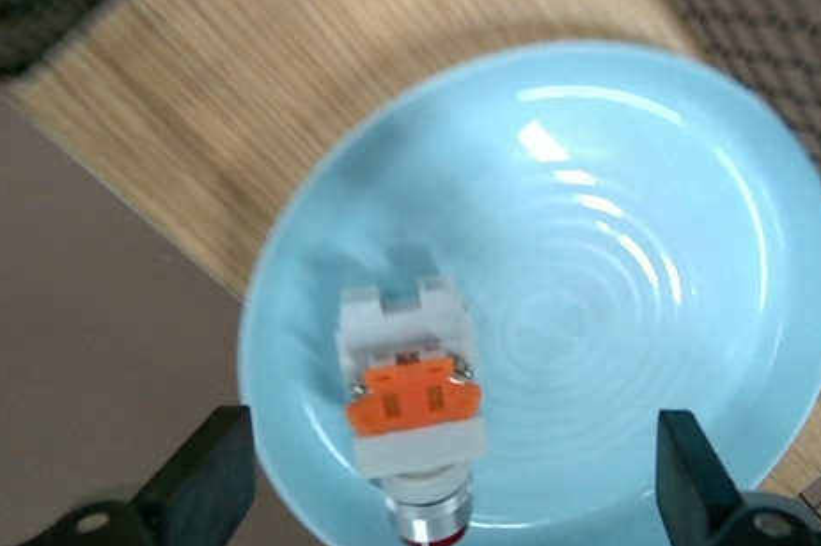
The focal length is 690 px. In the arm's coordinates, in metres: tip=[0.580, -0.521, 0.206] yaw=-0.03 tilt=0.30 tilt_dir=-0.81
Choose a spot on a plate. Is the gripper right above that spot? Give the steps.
Plate: pixel (635, 270)
Going straight down, the gripper lands at: (447, 416)
Offset right in the image ≈ 0.066 m
Offset up in the image ≈ 0.018 m
Image right, in the arm's axes = (cos(yaw), sin(yaw)) = (cos(-0.03), sin(-0.03)) = (1.000, -0.030)
Image up, in the arm's axes = (-sin(yaw), cos(yaw)) = (0.030, 1.000)
Move = offset right * image right + offset up * image up = 0.066 * (1.000, -0.030) + 0.018 * (0.030, 1.000) = (0.067, 0.016) m
Target = tip + move = (0.580, -0.521) + (0.067, 0.016) = (0.647, -0.505) m
Length of the move = sqrt(0.067^2 + 0.016^2) = 0.069 m
Lined up (within 0.02 m)? 0.069 >= 0.02, so no
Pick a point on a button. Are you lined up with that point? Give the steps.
Button: pixel (410, 403)
Going straight down, the gripper lands at: (447, 416)
Offset right in the image ≈ -0.009 m
Offset up in the image ≈ 0.005 m
Image right, in the arm's axes = (cos(yaw), sin(yaw)) = (cos(-0.03), sin(-0.03)) = (1.000, -0.030)
Image up, in the arm's axes = (-sin(yaw), cos(yaw)) = (0.030, 1.000)
Move = offset right * image right + offset up * image up = -0.009 * (1.000, -0.030) + 0.005 * (0.030, 1.000) = (-0.009, 0.005) m
Target = tip + move = (0.580, -0.521) + (-0.009, 0.005) = (0.571, -0.516) m
Length of the move = sqrt((-0.009)^2 + 0.005^2) = 0.010 m
Lined up (within 0.02 m)? 0.010 < 0.02, so yes
